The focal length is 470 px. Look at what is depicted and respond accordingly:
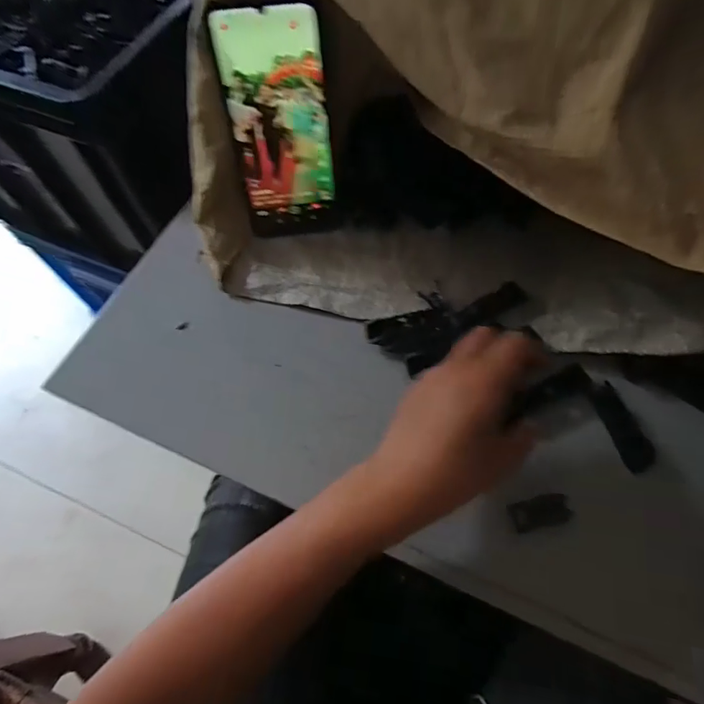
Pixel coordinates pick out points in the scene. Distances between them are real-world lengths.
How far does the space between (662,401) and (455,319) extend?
6.61 inches

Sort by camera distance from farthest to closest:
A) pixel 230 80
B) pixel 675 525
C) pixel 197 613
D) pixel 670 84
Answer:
1. pixel 230 80
2. pixel 675 525
3. pixel 670 84
4. pixel 197 613

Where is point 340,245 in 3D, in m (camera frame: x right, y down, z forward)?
(-0.010, -0.096, 0.429)

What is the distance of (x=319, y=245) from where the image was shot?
42.9 centimetres

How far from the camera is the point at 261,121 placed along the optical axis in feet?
1.225

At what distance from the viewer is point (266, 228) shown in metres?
0.425

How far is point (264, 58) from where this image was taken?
1.139 ft

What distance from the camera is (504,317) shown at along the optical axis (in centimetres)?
37.8

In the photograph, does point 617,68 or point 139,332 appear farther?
point 139,332

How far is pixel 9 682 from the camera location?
534mm

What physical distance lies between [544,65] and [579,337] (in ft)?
0.640

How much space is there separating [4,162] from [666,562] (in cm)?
79.8

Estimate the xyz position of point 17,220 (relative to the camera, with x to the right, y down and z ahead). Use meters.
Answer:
(-0.520, -0.205, 0.751)

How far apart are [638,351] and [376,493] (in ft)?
0.761

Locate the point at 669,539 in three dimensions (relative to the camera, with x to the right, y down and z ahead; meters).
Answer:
(0.211, 0.125, 0.306)

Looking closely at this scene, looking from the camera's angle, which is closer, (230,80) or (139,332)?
(230,80)

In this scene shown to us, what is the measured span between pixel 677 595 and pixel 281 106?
17.29 inches

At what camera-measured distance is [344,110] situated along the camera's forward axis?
0.395 metres

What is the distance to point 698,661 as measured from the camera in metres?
0.275

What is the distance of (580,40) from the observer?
0.245 metres

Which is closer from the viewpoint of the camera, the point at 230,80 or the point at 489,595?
the point at 489,595

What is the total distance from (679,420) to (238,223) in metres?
0.386

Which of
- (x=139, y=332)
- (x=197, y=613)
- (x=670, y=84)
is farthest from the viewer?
(x=139, y=332)
